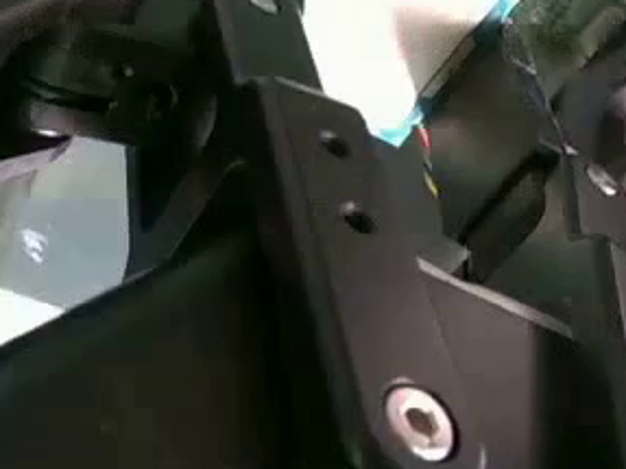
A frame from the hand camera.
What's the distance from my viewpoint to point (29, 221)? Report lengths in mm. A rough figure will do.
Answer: Its depth is about 174 mm.
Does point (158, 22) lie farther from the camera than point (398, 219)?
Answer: yes
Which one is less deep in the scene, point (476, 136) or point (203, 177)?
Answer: That's point (203, 177).
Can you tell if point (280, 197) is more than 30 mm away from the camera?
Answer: yes
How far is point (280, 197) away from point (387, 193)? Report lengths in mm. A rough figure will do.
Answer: About 13 mm apart.
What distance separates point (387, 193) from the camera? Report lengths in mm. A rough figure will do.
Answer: That's 90 mm.
